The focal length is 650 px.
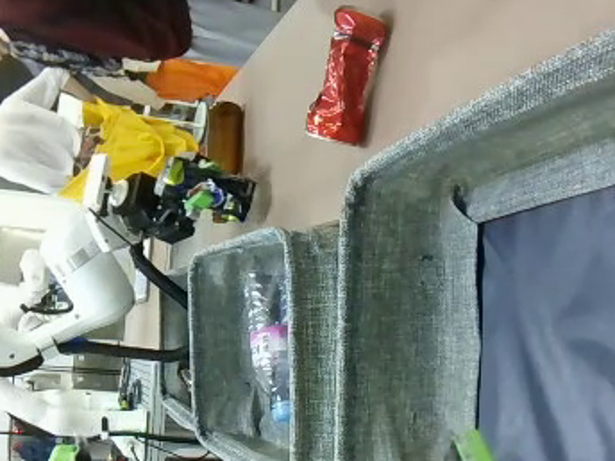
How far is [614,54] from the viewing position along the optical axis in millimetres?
221

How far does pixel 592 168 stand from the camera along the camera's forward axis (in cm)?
32.0

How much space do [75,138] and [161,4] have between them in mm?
695

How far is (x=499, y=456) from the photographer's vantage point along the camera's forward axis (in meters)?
0.366

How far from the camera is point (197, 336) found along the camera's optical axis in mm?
731

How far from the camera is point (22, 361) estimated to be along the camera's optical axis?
87.1 cm

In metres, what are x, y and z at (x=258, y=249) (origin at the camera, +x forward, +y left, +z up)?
(0.650, 0.049, -0.019)

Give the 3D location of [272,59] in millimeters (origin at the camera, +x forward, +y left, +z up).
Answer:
(896, 47, 243)

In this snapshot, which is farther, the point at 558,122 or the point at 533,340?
the point at 533,340

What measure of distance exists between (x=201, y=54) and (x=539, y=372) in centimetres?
242.0

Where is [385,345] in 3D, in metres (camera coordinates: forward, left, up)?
(0.422, -0.052, -0.076)

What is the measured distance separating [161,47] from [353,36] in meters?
1.954

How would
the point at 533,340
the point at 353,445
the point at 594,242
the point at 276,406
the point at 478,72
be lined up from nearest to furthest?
1. the point at 594,242
2. the point at 533,340
3. the point at 353,445
4. the point at 478,72
5. the point at 276,406

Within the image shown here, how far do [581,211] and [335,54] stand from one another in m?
0.318

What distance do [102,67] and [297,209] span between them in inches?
82.12

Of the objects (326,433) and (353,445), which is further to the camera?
(326,433)

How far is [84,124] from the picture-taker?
8.646 ft

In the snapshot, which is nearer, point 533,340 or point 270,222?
point 533,340

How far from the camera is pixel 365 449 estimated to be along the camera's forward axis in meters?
0.399

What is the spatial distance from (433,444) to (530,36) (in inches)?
10.83

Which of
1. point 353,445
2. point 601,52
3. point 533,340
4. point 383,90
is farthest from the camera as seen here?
point 383,90

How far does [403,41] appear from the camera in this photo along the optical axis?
551mm

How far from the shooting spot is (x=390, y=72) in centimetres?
56.9
